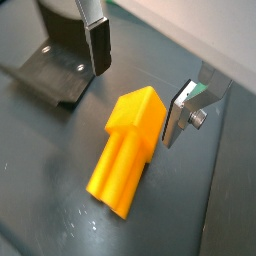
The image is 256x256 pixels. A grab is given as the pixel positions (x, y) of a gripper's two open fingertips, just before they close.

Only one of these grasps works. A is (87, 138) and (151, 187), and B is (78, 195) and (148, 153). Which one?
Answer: A

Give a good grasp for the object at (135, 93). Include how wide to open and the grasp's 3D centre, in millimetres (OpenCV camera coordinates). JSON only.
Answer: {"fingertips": [[100, 145], [153, 186]], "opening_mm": 67, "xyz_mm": [1, 30, 169]}

